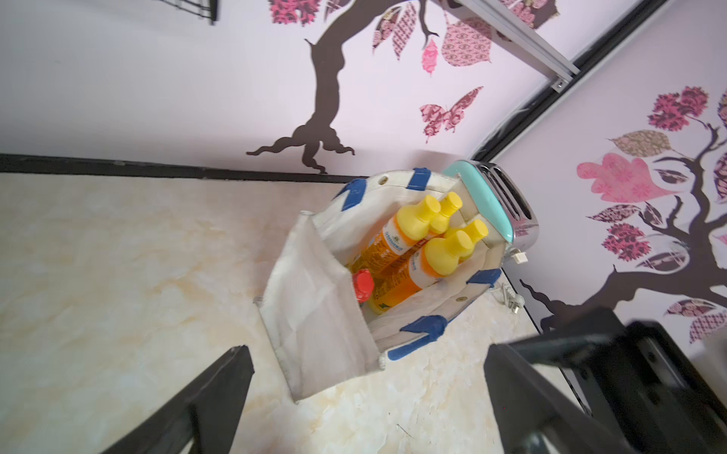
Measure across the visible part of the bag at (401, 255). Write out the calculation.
Real span ~ 37.4 cm
Endpoints: (267, 331), (479, 213)
Apparent span = sqrt((479 - 267)**2 + (331 - 213)**2) = 243 px
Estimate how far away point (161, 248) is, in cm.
37.8
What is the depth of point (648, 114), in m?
0.589
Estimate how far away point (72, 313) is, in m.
0.299
